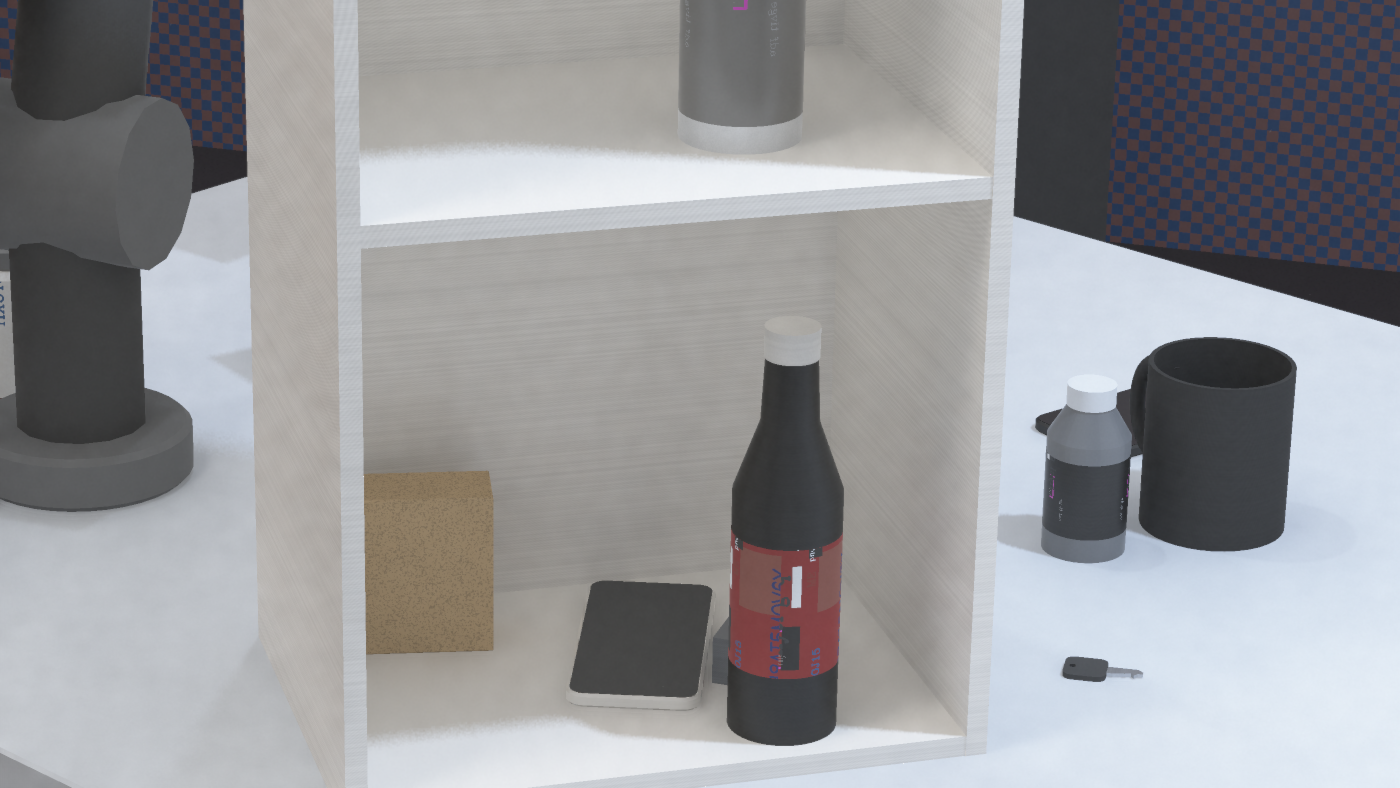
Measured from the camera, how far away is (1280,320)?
2.829 metres

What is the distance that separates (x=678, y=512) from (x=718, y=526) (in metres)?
0.027

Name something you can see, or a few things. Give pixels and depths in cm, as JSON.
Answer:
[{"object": "box", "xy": [428, 562], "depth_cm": 224.5}, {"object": "mug", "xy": [1214, 442], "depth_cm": 242.3}]

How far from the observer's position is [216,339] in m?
2.754

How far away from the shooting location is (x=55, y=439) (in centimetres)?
248.3

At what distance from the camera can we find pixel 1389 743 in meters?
2.209

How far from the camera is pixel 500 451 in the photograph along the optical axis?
7.583 ft

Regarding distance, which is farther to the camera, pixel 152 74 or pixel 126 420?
pixel 152 74

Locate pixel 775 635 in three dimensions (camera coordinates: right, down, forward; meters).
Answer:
(0.040, 0.129, 2.142)

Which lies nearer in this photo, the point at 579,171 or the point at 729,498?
the point at 579,171

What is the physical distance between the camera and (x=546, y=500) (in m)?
2.331

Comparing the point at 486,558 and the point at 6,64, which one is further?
the point at 6,64

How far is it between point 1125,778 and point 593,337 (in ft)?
1.317

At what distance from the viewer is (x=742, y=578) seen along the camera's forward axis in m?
2.141

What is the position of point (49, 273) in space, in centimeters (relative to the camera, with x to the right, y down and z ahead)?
(-39.6, -7.3, 244.3)

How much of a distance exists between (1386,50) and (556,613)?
2.986m

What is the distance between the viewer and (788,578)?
6.984 ft

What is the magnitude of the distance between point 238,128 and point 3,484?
3.115 m
